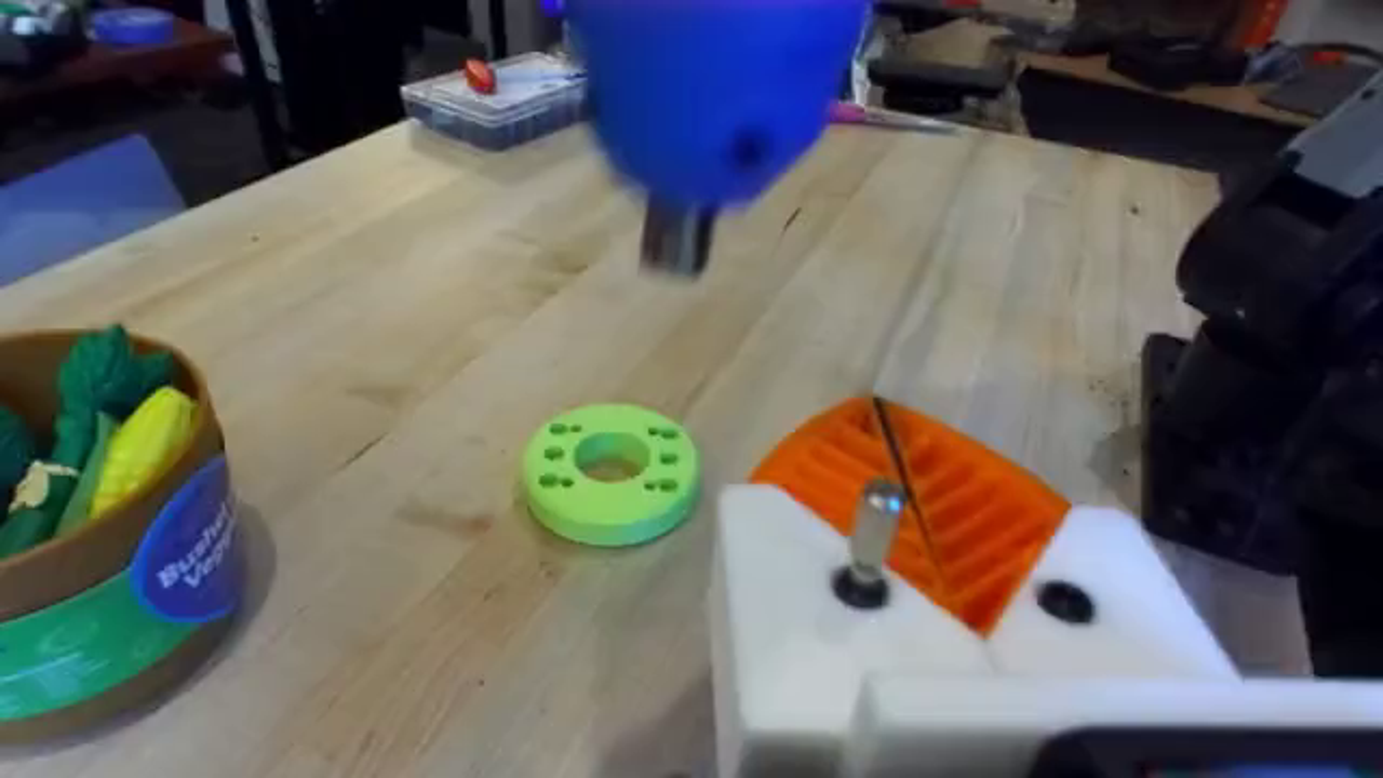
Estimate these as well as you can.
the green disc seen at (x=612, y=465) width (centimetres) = 9
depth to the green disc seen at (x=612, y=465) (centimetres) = 41
